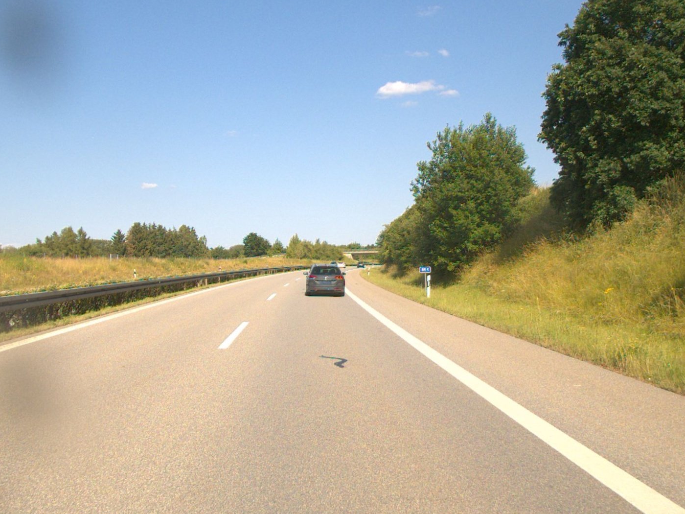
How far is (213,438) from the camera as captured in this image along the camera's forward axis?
266 inches

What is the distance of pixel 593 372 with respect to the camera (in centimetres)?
1125

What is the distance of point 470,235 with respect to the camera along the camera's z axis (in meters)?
45.7

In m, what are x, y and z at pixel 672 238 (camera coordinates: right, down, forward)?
(9.77, -0.51, 23.79)

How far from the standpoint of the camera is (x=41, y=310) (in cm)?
1853

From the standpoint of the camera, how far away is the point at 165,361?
11758mm

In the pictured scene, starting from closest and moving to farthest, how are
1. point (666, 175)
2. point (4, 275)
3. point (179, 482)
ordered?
point (179, 482), point (666, 175), point (4, 275)

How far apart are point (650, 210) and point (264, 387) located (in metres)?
22.3

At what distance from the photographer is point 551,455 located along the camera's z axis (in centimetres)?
633

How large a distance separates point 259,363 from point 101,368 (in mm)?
2273

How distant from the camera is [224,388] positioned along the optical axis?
9.38 metres

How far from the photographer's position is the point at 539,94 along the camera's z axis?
31.8m

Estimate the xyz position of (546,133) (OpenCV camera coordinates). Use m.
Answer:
(8.17, -4.71, 32.05)

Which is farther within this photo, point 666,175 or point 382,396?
point 666,175

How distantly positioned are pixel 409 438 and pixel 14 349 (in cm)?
862

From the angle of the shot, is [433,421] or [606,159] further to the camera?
[606,159]

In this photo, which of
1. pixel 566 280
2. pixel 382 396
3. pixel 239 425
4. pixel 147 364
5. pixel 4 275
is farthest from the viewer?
pixel 4 275

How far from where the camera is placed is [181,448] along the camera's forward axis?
20.8ft

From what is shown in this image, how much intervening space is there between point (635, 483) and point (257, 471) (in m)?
2.69

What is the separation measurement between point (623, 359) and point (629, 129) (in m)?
20.2

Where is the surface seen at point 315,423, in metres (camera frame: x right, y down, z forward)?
(-0.26, 1.49, 7.43)

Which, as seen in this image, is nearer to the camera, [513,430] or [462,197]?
[513,430]

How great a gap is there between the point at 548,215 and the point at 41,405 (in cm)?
3446
